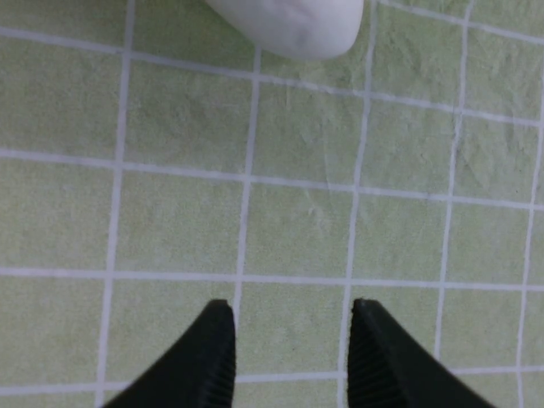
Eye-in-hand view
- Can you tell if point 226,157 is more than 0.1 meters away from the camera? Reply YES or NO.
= YES.
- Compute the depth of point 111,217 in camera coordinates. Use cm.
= 18.3
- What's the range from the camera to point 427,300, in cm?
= 22.7
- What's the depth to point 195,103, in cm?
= 19.3
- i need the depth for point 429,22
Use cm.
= 22.5
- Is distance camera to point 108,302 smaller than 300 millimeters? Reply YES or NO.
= YES.
